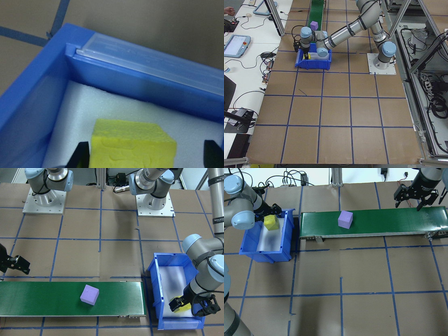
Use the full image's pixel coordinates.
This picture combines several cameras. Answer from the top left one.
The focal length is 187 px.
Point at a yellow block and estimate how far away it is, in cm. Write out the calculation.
Position in the image: (131, 148)
Endpoints: (91, 146), (176, 152)
Span in the image = sqrt((176 - 91)**2 + (152 - 146)**2) = 85 px
Real span ~ 5.7 cm
Distance = focal length * real span / span in the image = 187 * 5.7 / 85 = 12.5 cm
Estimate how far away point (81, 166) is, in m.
0.12
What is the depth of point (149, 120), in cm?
18.8
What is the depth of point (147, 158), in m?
0.12
